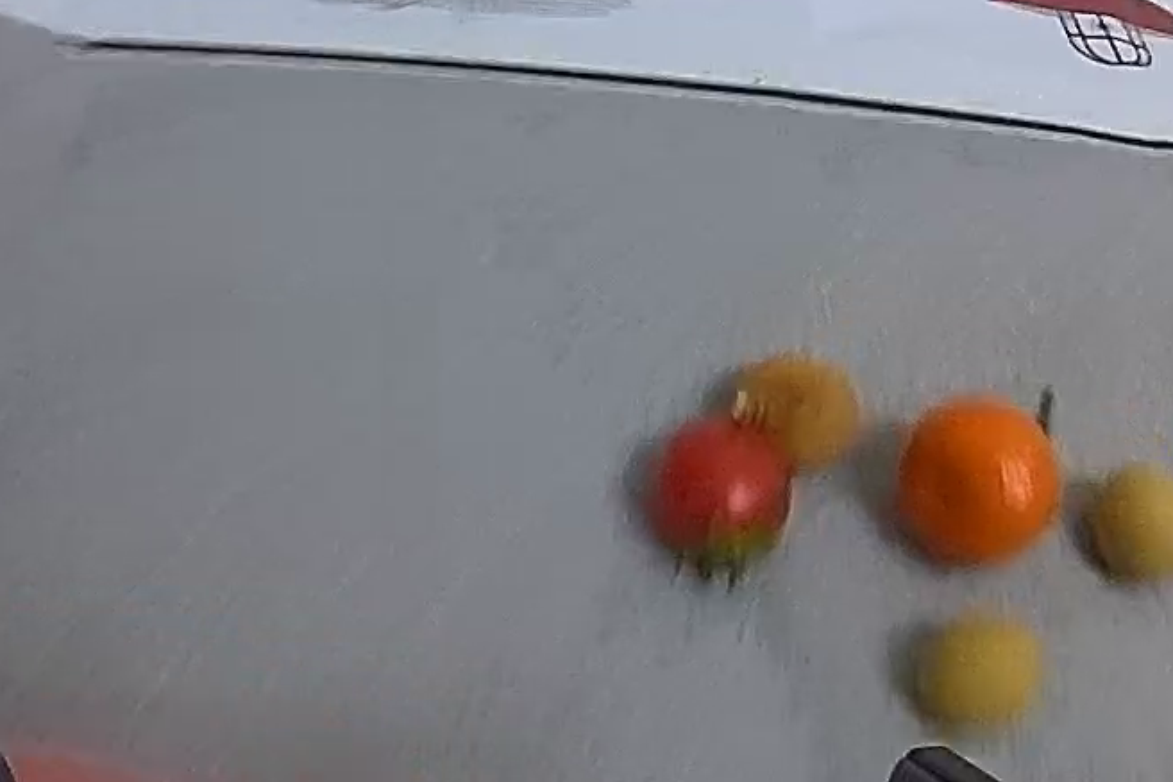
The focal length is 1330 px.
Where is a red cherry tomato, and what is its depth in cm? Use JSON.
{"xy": [721, 489], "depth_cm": 29.3}
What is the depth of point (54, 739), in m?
0.27
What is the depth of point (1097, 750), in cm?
27.6
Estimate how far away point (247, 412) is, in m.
0.32
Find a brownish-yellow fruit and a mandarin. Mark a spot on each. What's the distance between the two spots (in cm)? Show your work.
Brownish-yellow fruit: pixel (796, 408), depth ≈ 30.6 cm
Mandarin: pixel (975, 480), depth ≈ 28.6 cm
Difference across the image ≈ 4.1 cm
Depth difference = 30.6 - 28.6 = 2.0 cm
Distance = sqrt(difference across the image^2 + depth difference^2) = sqrt(4.1^2 + 2.0^2) = 4.6 cm
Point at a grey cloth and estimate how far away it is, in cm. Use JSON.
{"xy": [229, 405], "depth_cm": 31.9}
